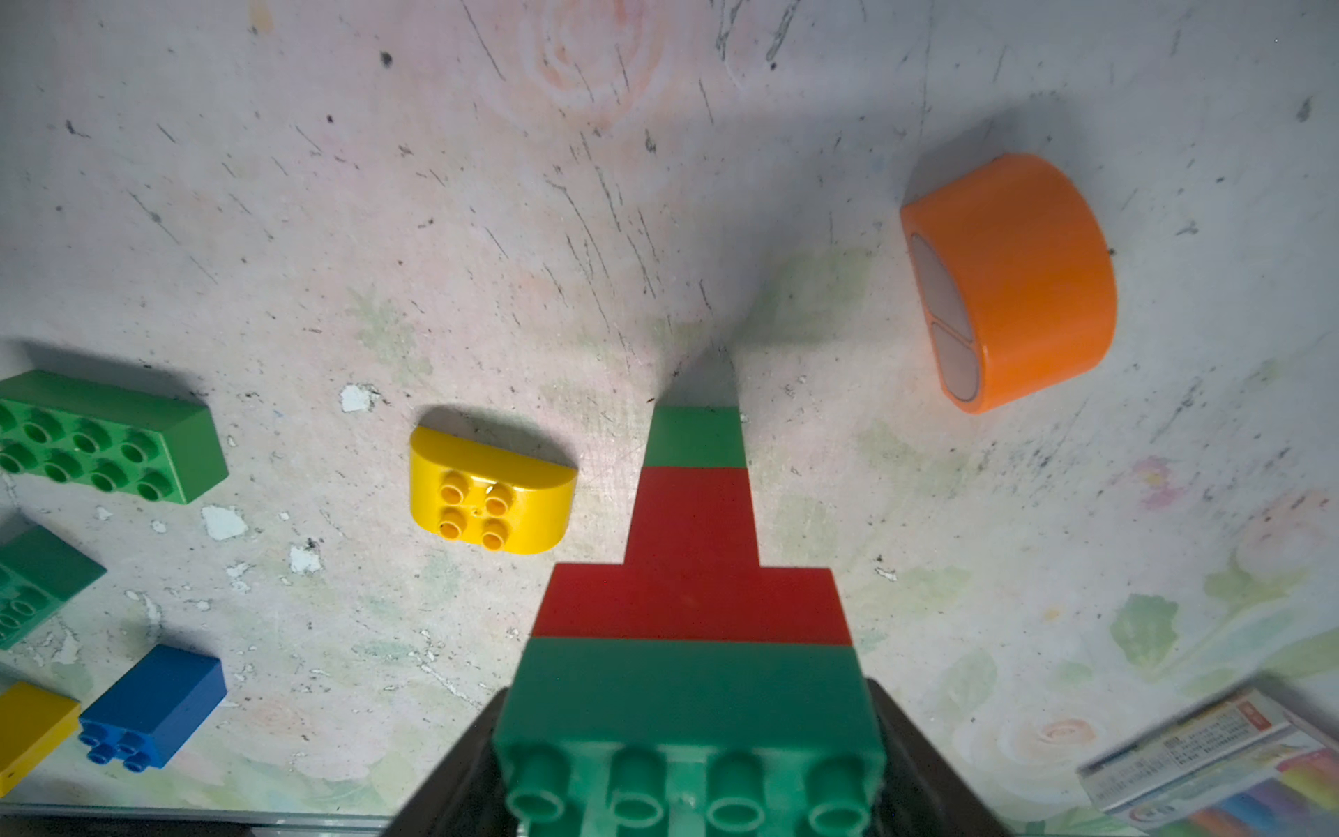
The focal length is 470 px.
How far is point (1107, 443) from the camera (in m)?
0.18
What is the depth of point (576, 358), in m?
0.17
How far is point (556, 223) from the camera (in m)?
0.15
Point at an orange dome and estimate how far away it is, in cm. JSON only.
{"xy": [1013, 282], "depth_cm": 11.9}
